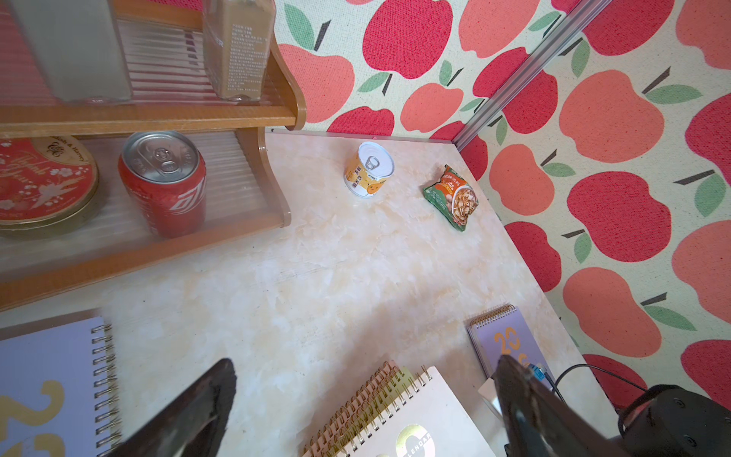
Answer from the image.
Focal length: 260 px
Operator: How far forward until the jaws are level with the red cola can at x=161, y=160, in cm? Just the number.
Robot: 15.6
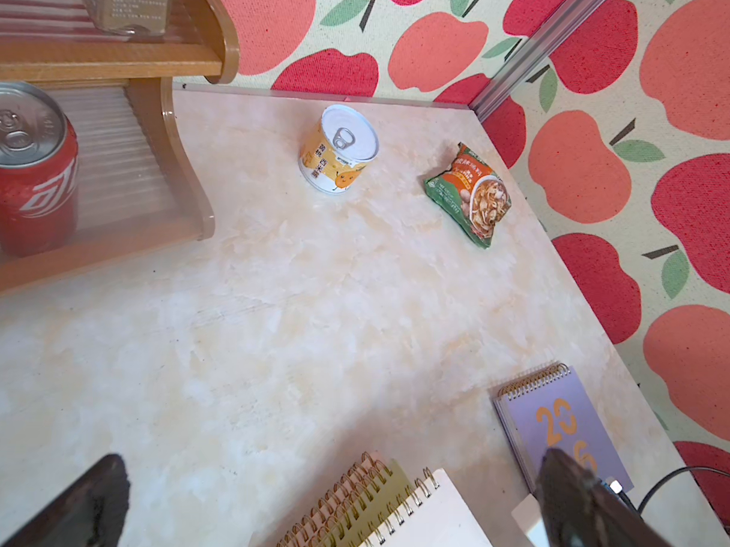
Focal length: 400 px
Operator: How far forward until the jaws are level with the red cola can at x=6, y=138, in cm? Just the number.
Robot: 15.1
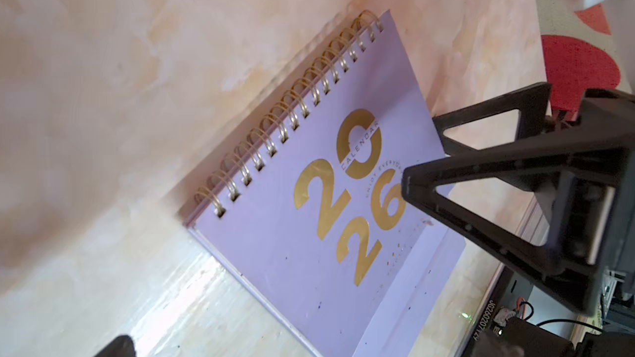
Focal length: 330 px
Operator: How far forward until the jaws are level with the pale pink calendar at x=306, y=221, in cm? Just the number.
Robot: 8.3
